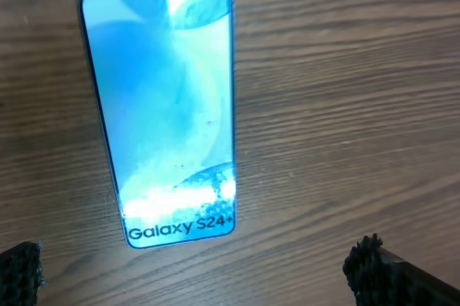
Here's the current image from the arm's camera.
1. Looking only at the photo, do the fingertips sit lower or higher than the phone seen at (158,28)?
The fingertips are lower in the photo.
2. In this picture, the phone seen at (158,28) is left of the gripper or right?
Left for the phone seen at (158,28).
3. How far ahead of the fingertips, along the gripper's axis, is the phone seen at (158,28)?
I'd say 9.1 centimeters.
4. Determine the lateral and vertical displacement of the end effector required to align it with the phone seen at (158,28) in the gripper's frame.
The gripper should go 1.3 centimeters left and 6.2 centimeters up.
